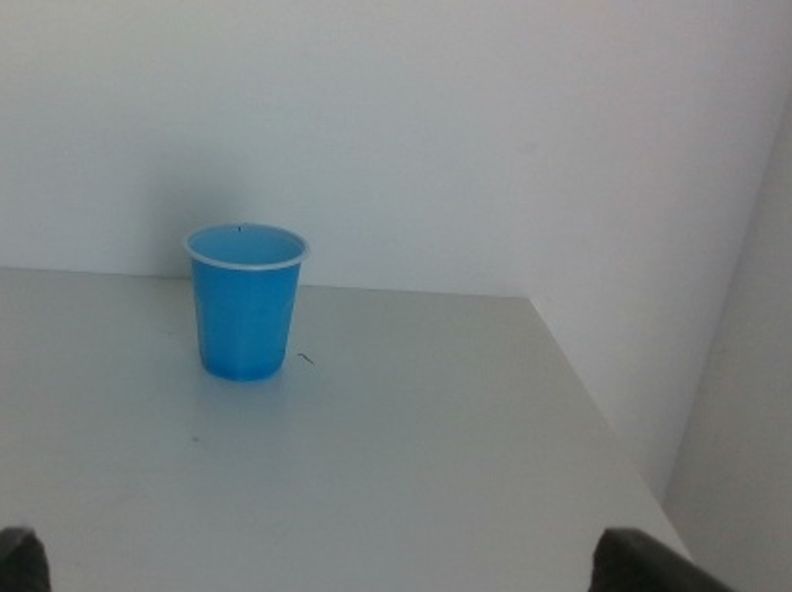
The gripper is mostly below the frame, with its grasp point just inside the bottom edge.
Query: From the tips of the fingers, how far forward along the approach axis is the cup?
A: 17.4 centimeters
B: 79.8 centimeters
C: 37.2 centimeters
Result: C: 37.2 centimeters
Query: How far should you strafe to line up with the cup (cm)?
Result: left: 1.9 centimeters
